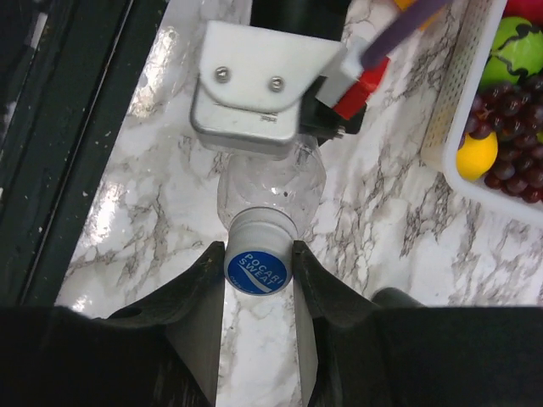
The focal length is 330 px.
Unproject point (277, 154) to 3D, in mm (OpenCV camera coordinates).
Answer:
(1, -21, 137)

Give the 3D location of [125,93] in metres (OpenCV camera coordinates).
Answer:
(-0.161, -0.121, 0.359)

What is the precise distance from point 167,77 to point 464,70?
1.045 ft

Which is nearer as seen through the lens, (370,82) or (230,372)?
(370,82)

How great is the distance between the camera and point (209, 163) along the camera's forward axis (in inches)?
14.97

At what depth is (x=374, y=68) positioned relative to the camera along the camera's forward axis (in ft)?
0.343

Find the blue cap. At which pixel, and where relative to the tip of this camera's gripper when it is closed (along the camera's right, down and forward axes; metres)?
(259, 264), offset (0.000, 0.004, -0.016)

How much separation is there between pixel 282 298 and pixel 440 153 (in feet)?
0.809

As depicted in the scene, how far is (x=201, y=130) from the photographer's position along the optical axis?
0.124 m

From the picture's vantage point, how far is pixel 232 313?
0.406 meters

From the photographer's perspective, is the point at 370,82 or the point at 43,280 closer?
the point at 370,82

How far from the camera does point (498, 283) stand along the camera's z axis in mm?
475

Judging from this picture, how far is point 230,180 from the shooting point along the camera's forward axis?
0.170m

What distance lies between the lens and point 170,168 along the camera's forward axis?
14.68 inches

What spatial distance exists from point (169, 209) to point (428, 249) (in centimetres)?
33.9

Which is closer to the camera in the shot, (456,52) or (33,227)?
(33,227)

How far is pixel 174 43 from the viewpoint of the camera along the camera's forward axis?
1.175ft
